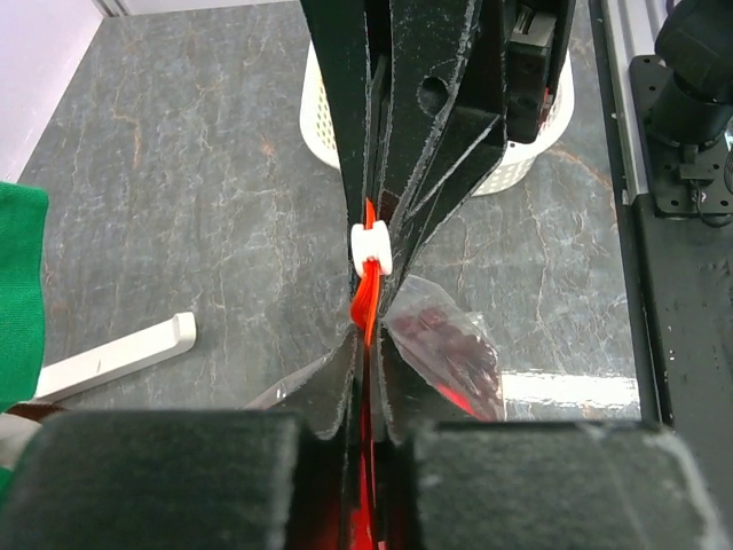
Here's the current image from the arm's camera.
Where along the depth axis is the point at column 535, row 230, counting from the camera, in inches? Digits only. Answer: 17
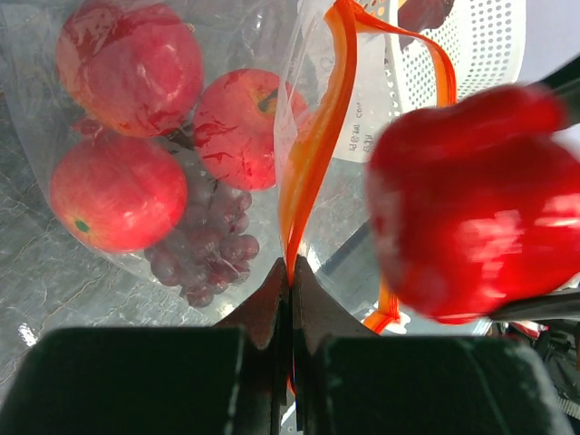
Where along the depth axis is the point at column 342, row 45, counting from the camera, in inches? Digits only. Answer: 5
